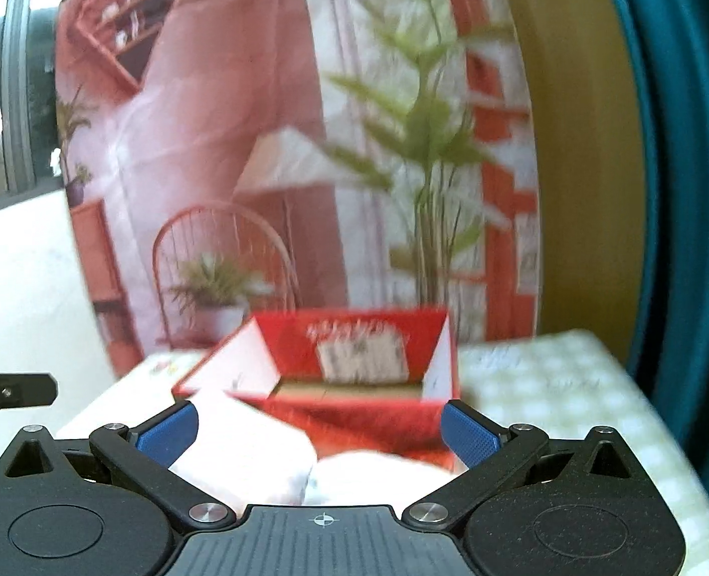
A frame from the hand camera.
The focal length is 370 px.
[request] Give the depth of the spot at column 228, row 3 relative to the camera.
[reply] approx. 635 mm
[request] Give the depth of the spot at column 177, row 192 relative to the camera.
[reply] approx. 818 mm
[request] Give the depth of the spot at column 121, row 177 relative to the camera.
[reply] approx. 841 mm
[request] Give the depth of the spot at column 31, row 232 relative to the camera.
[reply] approx. 909 mm
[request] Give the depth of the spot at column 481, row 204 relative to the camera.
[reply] approx. 673 mm
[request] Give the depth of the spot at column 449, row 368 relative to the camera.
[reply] approx. 386 mm
